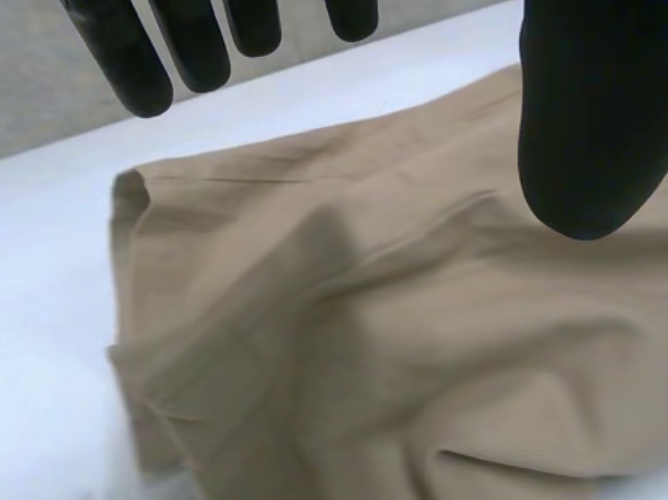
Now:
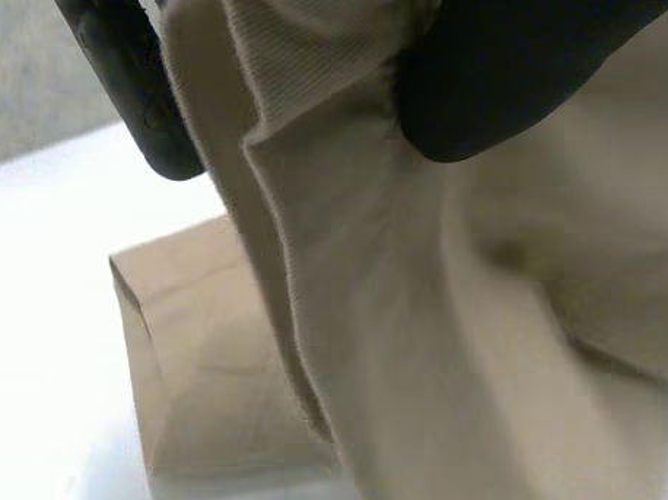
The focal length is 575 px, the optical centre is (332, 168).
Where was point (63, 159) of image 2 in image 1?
[168, 124]
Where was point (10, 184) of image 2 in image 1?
[118, 145]
